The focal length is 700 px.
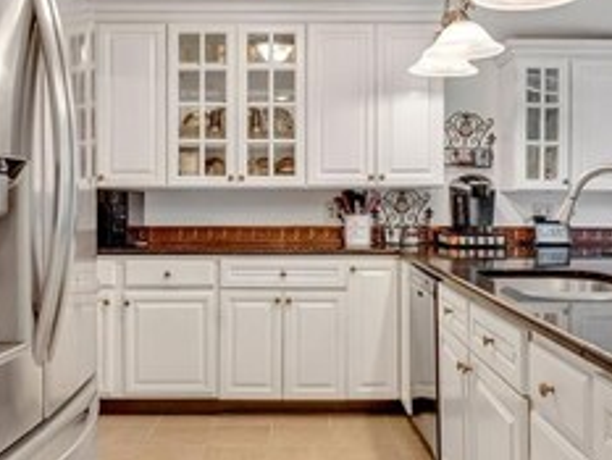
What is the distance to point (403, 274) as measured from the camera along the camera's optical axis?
12.6 feet

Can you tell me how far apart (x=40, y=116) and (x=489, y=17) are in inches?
137

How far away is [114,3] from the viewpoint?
395cm

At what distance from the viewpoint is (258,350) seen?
3.89 meters

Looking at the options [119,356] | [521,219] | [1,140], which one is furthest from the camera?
[521,219]

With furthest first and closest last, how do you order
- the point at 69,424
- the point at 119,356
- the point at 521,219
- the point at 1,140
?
the point at 521,219 > the point at 119,356 > the point at 69,424 > the point at 1,140

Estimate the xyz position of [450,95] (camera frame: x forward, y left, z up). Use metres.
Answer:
(4.56, -0.96, 0.90)

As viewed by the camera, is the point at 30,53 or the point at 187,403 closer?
the point at 30,53

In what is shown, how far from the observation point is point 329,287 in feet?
12.8

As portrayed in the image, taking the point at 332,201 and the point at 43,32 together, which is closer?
the point at 43,32

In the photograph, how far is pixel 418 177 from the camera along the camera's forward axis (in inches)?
163

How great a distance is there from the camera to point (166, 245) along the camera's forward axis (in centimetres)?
437

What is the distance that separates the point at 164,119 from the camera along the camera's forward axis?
4067 mm

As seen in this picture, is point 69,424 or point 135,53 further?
point 135,53

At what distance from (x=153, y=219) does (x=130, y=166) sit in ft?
1.66

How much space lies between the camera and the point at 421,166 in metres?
4.12

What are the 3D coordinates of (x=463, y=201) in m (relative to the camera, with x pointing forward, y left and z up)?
(4.03, -0.91, 0.18)

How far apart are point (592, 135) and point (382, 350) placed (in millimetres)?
1934

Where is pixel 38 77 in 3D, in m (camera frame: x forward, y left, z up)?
(1.28, 0.50, 0.29)

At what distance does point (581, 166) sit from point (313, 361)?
2.09 m

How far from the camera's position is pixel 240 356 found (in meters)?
3.89

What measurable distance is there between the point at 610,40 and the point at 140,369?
11.5ft

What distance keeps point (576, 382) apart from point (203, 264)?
2.70 metres
